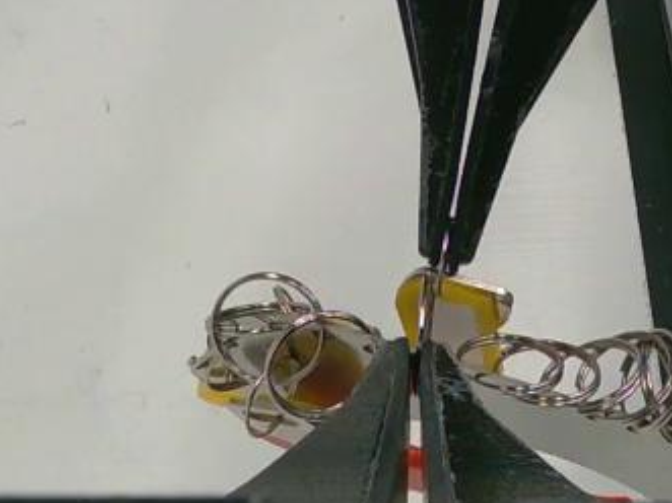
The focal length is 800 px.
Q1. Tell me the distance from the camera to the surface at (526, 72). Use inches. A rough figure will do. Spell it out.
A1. five inches

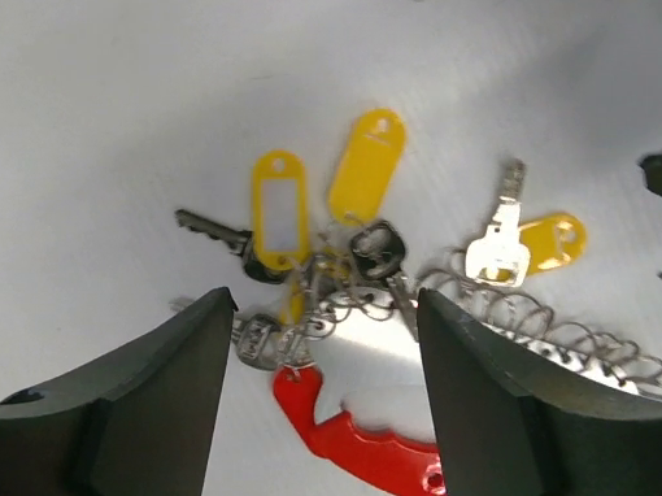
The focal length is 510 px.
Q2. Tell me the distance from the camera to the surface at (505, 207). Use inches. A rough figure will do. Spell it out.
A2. eight inches

